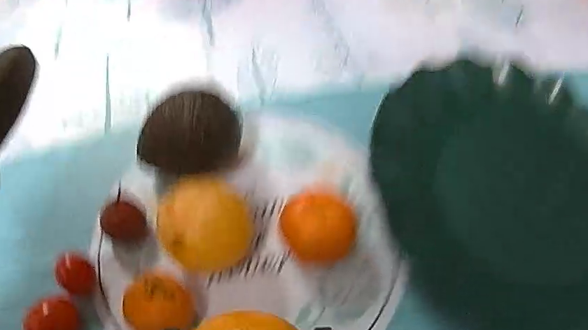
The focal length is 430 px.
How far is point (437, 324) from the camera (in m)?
0.224
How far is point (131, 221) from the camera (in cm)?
25.4
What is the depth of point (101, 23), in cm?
40.4
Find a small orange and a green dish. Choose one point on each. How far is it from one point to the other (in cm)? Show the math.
Small orange: pixel (316, 221), depth ≈ 22.6 cm
Green dish: pixel (522, 212), depth ≈ 24.4 cm
Difference in the image plane ≈ 14.8 cm
Depth difference = 24.4 - 22.6 = 1.8 cm
Total distance = √(difference in the image plane² + depth difference²) = √(14.8² + 1.8²) = 14.9 cm
